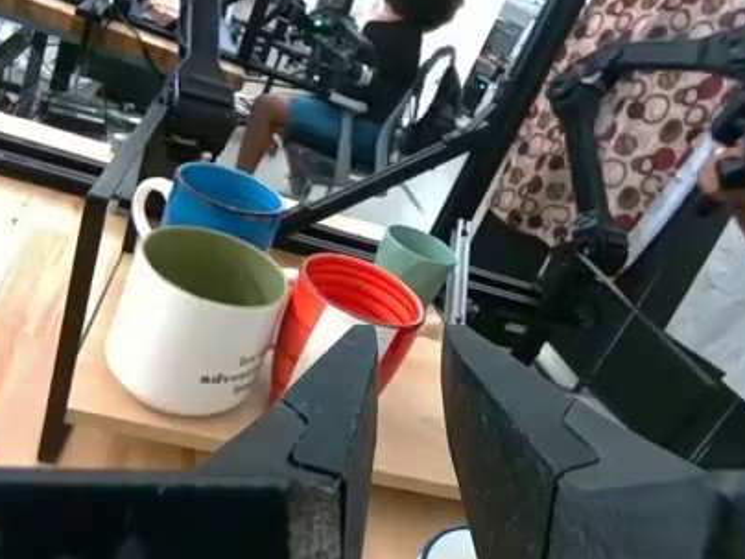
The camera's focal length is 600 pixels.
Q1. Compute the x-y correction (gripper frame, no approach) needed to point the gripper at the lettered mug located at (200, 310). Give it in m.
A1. 0.102 metres left, 0.093 metres down

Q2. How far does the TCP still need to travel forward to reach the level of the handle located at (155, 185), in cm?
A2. 36.7 centimetres

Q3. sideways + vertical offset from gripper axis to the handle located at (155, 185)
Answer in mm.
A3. 175 millimetres left, 59 millimetres down

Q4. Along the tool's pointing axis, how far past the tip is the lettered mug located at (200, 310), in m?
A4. 0.209 metres

